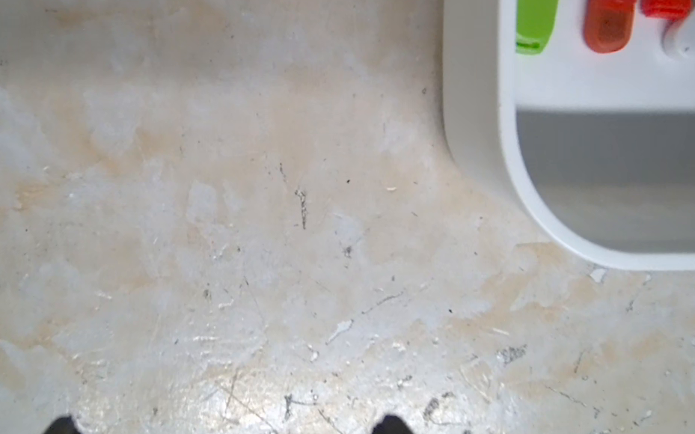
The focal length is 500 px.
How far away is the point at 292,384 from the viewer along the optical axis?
236 mm

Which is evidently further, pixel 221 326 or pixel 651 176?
pixel 651 176

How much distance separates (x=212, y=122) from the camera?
0.207 m

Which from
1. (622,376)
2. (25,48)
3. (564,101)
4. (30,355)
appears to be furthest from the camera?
(622,376)

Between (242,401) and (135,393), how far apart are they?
4.8cm

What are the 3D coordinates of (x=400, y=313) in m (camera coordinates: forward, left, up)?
(0.243, -0.021, -0.040)

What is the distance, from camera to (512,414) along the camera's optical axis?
0.265 metres

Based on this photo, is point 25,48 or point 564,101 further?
point 564,101

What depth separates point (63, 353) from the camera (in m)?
0.207

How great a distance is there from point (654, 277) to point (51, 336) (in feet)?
0.906

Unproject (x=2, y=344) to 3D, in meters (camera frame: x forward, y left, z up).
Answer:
(0.199, 0.149, -0.052)

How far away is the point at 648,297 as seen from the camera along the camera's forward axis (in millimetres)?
273

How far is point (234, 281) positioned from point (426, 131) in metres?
0.106

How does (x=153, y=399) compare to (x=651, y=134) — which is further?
(x=651, y=134)

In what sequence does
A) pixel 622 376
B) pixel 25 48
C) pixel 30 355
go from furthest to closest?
pixel 622 376, pixel 30 355, pixel 25 48

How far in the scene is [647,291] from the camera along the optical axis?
272mm

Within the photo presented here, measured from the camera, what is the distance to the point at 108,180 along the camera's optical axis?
20.0 centimetres

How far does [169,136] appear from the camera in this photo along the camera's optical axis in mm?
203

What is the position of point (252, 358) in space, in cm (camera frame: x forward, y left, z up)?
(22.9, 4.4, -5.9)

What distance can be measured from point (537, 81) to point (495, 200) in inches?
2.05

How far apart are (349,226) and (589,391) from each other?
0.136 m

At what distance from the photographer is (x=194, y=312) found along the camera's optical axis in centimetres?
21.9
